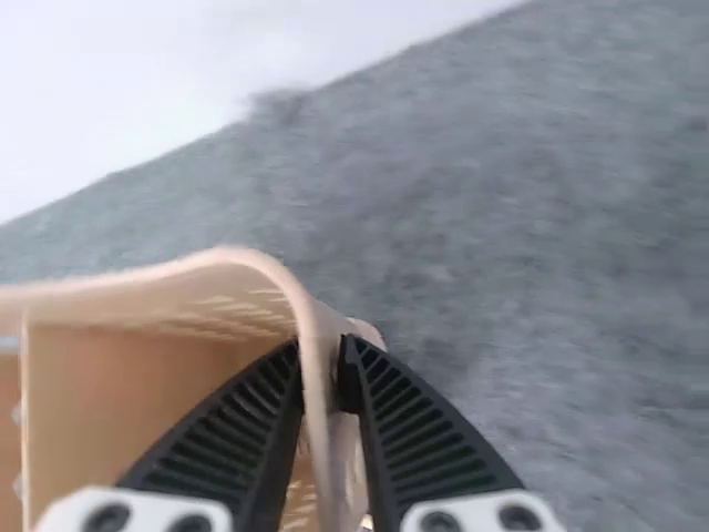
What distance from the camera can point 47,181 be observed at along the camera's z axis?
0.377 metres

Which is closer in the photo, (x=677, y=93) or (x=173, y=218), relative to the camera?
(x=677, y=93)

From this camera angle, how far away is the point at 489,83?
259 mm

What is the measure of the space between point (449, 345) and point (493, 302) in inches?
1.14

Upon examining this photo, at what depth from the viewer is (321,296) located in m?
0.271

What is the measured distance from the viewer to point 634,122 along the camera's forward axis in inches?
8.81

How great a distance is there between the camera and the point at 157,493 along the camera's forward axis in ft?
0.254

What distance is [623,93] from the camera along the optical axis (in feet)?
0.751

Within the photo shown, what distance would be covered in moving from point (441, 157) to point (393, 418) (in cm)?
18.8

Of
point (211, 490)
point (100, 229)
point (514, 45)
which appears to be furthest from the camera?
point (100, 229)

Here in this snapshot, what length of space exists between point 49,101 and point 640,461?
0.370 metres

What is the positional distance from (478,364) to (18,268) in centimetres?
36.9

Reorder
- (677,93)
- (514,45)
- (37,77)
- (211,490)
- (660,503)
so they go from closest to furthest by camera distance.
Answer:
(211,490), (660,503), (677,93), (514,45), (37,77)

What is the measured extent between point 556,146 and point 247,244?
0.179 m

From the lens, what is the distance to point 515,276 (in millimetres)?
229

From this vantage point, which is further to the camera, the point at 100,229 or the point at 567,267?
the point at 100,229

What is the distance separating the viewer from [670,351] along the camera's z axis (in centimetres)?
19.7

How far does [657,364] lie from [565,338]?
0.114 ft

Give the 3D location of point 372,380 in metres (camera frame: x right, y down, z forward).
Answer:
(0.002, 0.026, 0.112)

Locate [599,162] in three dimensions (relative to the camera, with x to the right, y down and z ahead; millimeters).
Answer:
(105, -47, 226)

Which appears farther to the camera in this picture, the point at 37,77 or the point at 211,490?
the point at 37,77

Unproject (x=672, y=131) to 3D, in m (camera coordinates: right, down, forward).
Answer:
(0.132, -0.058, 0.216)

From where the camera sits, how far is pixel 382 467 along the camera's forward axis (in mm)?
86
